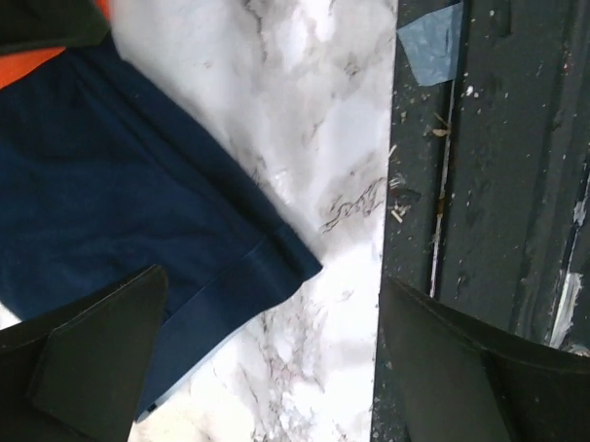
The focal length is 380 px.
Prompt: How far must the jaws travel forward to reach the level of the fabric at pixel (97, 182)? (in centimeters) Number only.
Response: 7.2

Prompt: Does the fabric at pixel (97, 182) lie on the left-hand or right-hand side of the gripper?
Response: left

